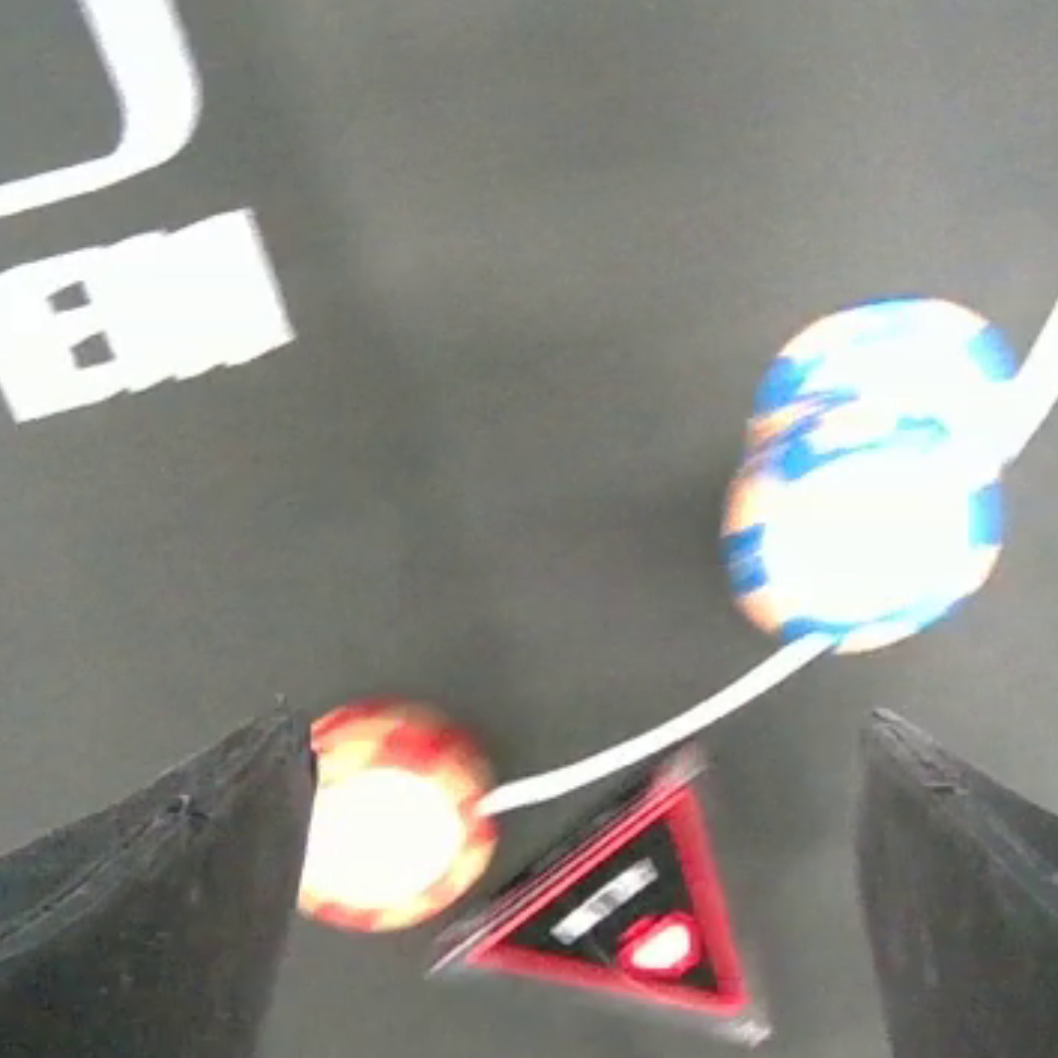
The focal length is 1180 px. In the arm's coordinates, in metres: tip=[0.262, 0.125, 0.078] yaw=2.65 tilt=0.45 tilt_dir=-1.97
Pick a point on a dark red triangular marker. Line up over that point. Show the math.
Dark red triangular marker: at (623, 916)
Going straight down, the gripper lands at: (594, 553)
Offset right in the image ≈ 0.006 m
Offset up in the image ≈ -0.075 m
Image right, in the arm's axes = (cos(yaw), sin(yaw)) = (cos(2.65), sin(2.65)) = (-0.882, 0.472)
Image up, in the arm's axes = (-sin(yaw), cos(yaw)) = (-0.472, -0.882)
Move = offset right × image right + offset up × image up = 0.006 × (-0.882, 0.472) + (-0.075) × (-0.472, -0.882) = (0.030, 0.069) m
New position = tip + move = (0.262, 0.125) + (0.030, 0.069) = (0.292, 0.194) m
Distance to move = √(0.030² + 0.069²) = 0.075 m
Lined up before moving (within 0.02 m)? 0.075 ≥ 0.02, so no
